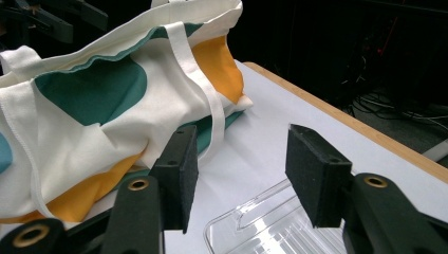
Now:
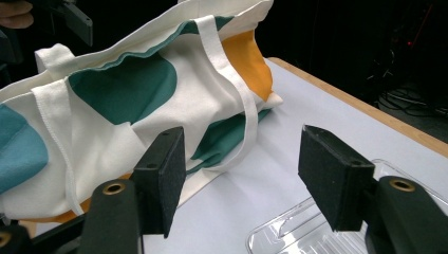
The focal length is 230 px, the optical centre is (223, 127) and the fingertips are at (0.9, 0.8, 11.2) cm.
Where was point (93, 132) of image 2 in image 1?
[62, 133]
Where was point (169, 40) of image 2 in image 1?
[139, 45]
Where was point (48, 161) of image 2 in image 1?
[12, 161]
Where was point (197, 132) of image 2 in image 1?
[165, 133]
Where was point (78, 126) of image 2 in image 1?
[45, 127]
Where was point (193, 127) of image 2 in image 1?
[163, 128]
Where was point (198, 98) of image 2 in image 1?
[167, 101]
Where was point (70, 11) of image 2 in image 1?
[42, 14]
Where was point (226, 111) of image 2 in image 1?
[195, 113]
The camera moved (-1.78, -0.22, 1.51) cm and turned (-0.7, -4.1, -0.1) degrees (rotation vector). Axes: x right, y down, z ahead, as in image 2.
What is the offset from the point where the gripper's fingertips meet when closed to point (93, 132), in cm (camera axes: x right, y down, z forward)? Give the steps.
Same point in image 1: (62, 133)
Lens distortion: small
Corrected for the turn = (62, 133) rotated by (0.7, 4.1, 0.1) degrees = (85, 130)
Disparity in x = 85 - 93 = -8 px, too small to triangulate
Estimated depth ≈ 23.0 cm
Right of the camera = (x - centre x) * depth / focal length = (93 - 223) * 23.0 / 230 = -13.0 cm
Down from the camera = (y - centre y) * depth / focal length = (132 - 127) * 23.0 / 230 = 0.5 cm
Offset = (right, down, depth) - fingertips = (-13.0, 0.5, 23.0) - (0.9, 0.8, 11.2) = (-13.9, -0.3, 11.8) cm
Would the fingertips close on that exact spot? no
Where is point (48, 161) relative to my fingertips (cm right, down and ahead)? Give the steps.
Same point in image 1: (12, 161)
Lens distortion: small
Corrected for the turn = (12, 161) rotated by (0.7, 4.1, 0.1) degrees = (41, 156)
Disparity in x = 41 - 48 = -7 px, too small to triangulate
Estimated depth ≈ 18.6 cm
Right of the camera ≈ -14.3 cm
Down from the camera ≈ 2.7 cm
Offset = (right, down, depth) - fingertips = (-14.3, 2.7, 18.6) - (0.9, 0.8, 11.2) = (-15.2, 1.9, 7.4) cm
Would the fingertips close on that exact spot? no
